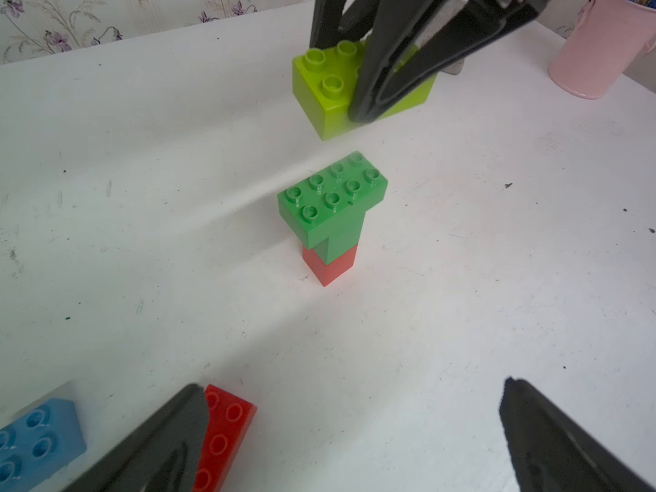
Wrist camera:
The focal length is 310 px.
- If you listed the objects in the order a Hebrew reader scans a line, which comes last, the red oblong studded plastic brick @ (232, 412) or the small blue brick @ (41, 440)?
- The small blue brick
- If the robot finishes with the red oblong studded plastic brick @ (232, 412) and moves on to the small blue brick @ (41, 440), is its sideways motion in the image to the left or right?
- Left
